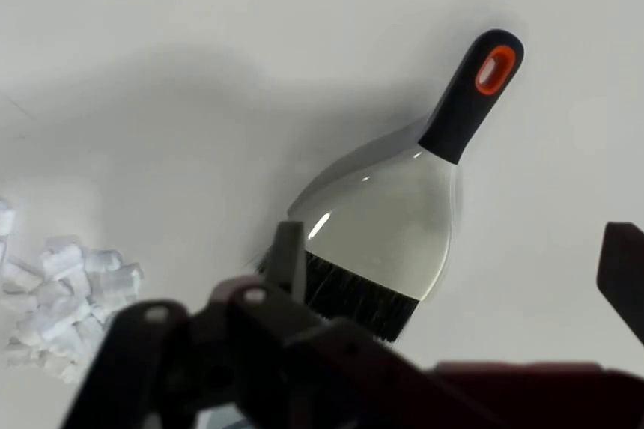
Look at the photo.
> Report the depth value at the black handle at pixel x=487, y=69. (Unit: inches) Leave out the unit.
15.3
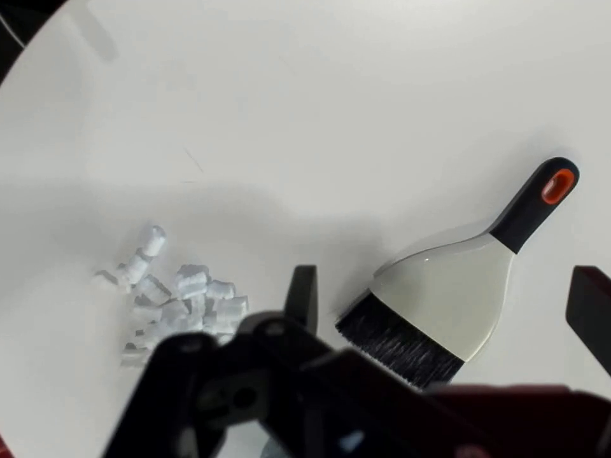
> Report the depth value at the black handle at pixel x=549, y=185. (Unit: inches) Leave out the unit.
17.8
